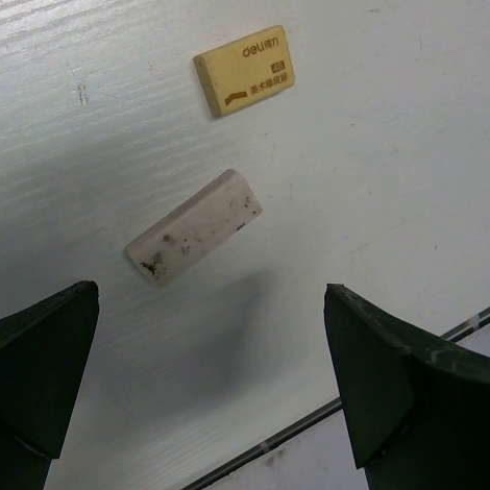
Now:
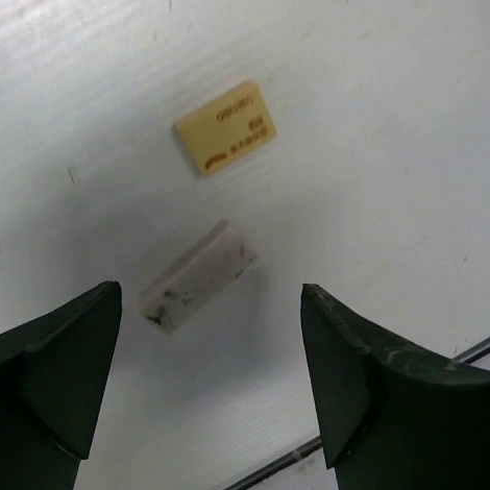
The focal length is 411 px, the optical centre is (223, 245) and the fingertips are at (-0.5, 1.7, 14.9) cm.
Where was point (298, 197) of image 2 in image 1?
[302, 158]
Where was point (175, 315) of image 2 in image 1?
[171, 264]
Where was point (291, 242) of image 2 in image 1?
[290, 205]
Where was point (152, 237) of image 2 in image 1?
[155, 180]
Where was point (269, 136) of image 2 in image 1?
[288, 83]
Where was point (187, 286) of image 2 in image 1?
[188, 233]
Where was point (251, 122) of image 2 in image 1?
[274, 65]
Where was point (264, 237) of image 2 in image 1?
[266, 195]
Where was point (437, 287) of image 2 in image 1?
[410, 273]
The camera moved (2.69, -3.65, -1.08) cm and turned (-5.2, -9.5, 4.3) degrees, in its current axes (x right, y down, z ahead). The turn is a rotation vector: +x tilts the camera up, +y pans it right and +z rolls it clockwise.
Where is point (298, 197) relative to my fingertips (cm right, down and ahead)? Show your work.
Same point in image 1: (302, 158)
Lens distortion: small
Corrected for the turn = (302, 158) rotated by (5.2, 9.5, -4.3) degrees = (370, 104)
Disparity in y = 104 − 197 = -93 px
Pixels from centre = 104 − 245 = -141 px
Depth = (focal length × move down − pixels from centre × move ahead) ÷ disparity = (411 × (-3.65) − (-141) × (-1.08)) ÷ (-93) = (-1500.15 − 152.28) ÷ (-93) = -1652.43 ÷ (-93) = 17.8 cm
Right of the camera = (x − centre x) × depth ÷ focal length = (298 − 223) × 17.8 ÷ 411 = 3.2 cm
Down from the camera = (y − centre y) × depth ÷ focal length = (197 − 245) × 17.8 ÷ 411 = -2.1 cm
From the fingertips = (right, down, depth) − fingertips = (3.2, -2.1, 17.8) − (-0.5, 1.7, 14.9) = (3.7, -3.8, 2.9) cm
Is that point where the fingertips would close? no
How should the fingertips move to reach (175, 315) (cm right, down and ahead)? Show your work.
Same point in image 1: (171, 264)
Lens distortion: small
Corrected for the turn = (171, 264) rotated by (5.2, 9.5, -4.3) degrees = (240, 228)
Disparity in y = 228 − 315 = -87 px
Pixels from centre = 228 − 245 = -17 px
Depth = (focal length × move down − pixels from centre × move ahead) ÷ disparity = (411 × (-3.65) − (-17) × (-1.08)) ÷ (-87) = (-1500.15 − 18.36) ÷ (-87) = -1518.51 ÷ (-87) = 17.5 cm
Right of the camera = (x − centre x) × depth ÷ focal length = (175 − 223) × 17.5 ÷ 411 = -2.0 cm
Down from the camera = (y − centre y) × depth ÷ focal length = (315 − 245) × 17.5 ÷ 411 = 3.0 cm
From the fingertips = (right, down, depth) − fingertips = (-2.0, 3.0, 17.5) − (-0.5, 1.7, 14.9) = (-1.5, 1.3, 2.6) cm
Is that point where the fingertips would close? no
